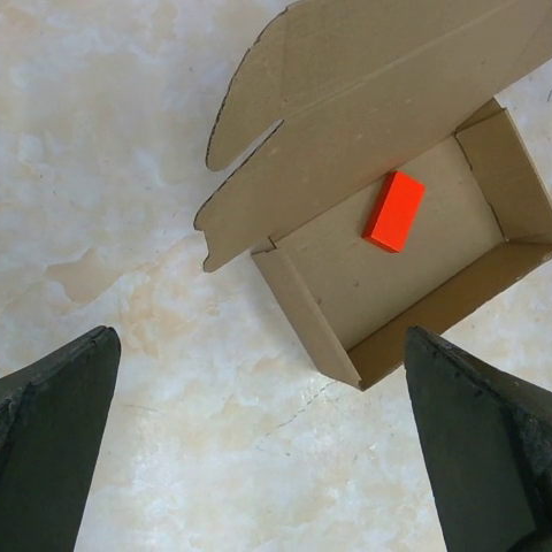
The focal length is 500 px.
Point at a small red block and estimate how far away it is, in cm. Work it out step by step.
Location: (403, 190)
Edge pixels: (380, 246), (408, 176)
Size in the image = sqrt((408 - 380)^2 + (246 - 176)^2) = 75 px
Physical size ≈ 5.2 cm
Depth = focal length * physical size / size in the image = 500 * 5.2 / 75 = 34.7 cm
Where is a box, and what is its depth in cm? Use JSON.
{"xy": [368, 79], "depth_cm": 19.7}
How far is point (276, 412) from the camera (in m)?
0.319
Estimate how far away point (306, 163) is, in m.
0.225
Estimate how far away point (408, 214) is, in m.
0.333
